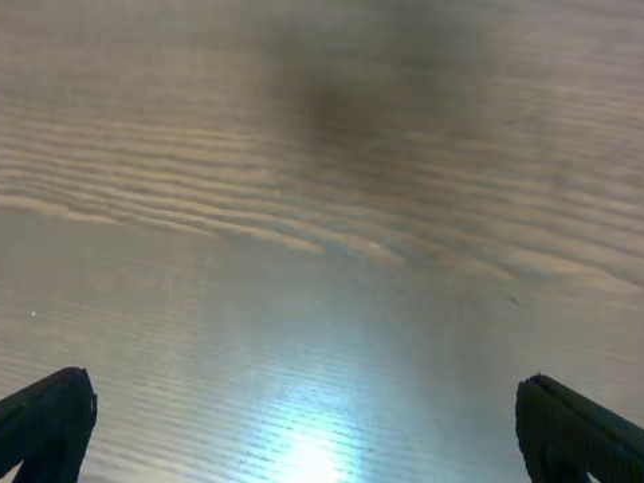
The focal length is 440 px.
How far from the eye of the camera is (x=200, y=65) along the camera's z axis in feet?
1.096

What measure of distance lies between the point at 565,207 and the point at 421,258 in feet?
0.341

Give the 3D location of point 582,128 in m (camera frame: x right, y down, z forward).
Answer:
(0.181, -0.079, 0.307)

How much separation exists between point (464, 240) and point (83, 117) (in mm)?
307

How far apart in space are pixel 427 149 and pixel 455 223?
0.056m

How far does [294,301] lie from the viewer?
31.5cm

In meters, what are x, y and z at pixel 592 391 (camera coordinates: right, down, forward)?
(0.180, 0.100, 0.295)

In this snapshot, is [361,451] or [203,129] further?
[203,129]

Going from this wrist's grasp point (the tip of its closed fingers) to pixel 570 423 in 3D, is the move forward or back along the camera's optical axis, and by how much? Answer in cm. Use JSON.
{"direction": "back", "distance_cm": 1.7}

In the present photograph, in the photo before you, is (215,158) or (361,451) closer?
(361,451)

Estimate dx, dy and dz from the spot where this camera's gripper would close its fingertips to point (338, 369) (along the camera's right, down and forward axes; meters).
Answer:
(0.016, 0.057, 0.213)

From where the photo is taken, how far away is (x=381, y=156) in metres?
0.317

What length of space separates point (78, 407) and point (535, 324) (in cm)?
29.0

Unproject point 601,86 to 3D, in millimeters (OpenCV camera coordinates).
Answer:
(195, -108, 308)

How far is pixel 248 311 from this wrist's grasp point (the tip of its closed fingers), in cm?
22.8

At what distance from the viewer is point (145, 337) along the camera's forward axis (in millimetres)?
322

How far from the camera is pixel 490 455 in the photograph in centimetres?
29.7

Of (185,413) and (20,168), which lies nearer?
(185,413)

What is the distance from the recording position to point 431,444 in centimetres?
30.0

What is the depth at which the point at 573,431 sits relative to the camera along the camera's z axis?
0.255 feet

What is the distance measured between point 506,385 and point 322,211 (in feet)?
0.572

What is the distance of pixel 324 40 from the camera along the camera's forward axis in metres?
0.327

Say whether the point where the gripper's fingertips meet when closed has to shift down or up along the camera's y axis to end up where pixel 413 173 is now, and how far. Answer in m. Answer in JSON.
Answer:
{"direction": "up", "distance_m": 0.082}

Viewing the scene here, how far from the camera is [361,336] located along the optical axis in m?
0.309

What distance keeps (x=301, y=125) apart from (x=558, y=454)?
279mm
